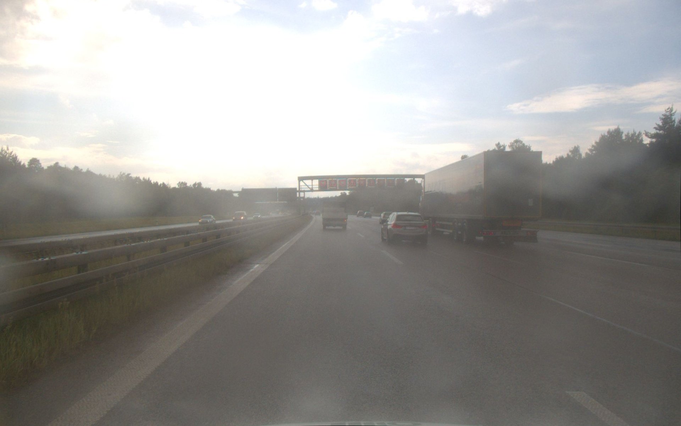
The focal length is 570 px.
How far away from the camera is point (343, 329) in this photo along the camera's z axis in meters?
7.70

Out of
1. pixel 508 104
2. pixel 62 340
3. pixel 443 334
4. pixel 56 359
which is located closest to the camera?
pixel 56 359

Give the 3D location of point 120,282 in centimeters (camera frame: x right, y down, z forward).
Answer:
(-326, 99, 826)

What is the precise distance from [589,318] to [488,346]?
8.32ft

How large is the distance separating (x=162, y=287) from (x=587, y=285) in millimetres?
8615

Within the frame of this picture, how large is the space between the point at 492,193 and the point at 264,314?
55.0ft

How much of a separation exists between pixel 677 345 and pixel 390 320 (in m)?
3.62

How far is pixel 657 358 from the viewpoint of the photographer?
6200 mm

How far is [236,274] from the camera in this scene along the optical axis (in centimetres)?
1393

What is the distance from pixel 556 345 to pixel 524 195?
697 inches

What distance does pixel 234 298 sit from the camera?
10.2m

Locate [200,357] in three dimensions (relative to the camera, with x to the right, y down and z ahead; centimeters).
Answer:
(-155, 151, 613)

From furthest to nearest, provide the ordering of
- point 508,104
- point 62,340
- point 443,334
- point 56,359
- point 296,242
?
1. point 296,242
2. point 508,104
3. point 443,334
4. point 62,340
5. point 56,359

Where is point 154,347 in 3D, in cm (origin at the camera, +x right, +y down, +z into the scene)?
(-211, 144, 629)

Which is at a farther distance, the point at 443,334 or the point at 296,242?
the point at 296,242

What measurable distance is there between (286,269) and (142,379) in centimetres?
988

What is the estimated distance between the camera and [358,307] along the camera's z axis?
30.5 ft

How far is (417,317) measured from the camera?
27.6 ft

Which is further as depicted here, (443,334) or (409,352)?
(443,334)

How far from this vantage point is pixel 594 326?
785cm

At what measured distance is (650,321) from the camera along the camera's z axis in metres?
8.13

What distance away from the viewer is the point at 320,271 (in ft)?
49.5

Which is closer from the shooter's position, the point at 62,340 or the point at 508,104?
the point at 62,340
